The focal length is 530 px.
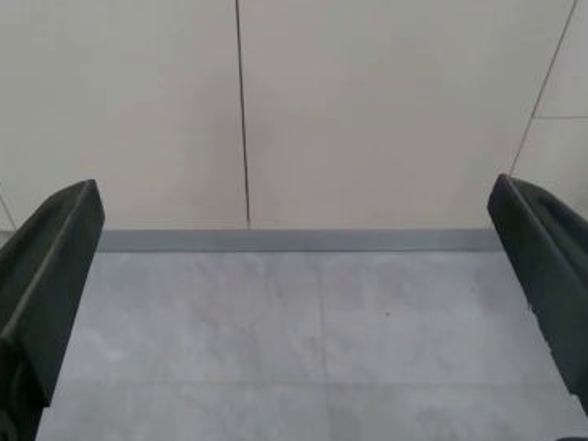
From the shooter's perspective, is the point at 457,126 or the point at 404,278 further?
the point at 404,278

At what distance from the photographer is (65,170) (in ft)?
2.62

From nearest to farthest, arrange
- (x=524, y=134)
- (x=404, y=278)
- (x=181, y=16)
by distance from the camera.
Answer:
1. (x=181, y=16)
2. (x=524, y=134)
3. (x=404, y=278)

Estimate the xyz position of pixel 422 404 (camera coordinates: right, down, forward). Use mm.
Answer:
(187, 270, 784)

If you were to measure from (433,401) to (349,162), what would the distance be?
376mm

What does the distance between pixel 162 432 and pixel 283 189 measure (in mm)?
403

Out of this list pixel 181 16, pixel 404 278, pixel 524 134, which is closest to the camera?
pixel 181 16

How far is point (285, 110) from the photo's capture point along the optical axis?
74.1 centimetres

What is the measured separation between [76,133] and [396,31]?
468 mm

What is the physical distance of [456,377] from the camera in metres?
0.82

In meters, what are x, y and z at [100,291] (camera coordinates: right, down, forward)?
(-0.346, 0.127, 0.917)

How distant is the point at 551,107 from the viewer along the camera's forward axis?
0.75 meters

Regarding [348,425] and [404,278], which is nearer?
[348,425]

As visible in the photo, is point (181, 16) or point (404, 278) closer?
point (181, 16)

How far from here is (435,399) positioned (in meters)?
0.79

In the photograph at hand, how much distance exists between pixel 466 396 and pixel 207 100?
57.4 centimetres

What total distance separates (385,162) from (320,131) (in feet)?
0.38

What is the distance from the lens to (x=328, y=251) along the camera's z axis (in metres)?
1.02

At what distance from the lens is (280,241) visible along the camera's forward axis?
1.00 m

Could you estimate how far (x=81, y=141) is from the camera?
76.0cm

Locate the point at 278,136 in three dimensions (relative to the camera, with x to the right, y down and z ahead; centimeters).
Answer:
(-2.4, -12.4, 77.2)

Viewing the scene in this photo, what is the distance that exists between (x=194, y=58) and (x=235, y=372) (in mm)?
466

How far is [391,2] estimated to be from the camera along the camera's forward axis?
2.101ft
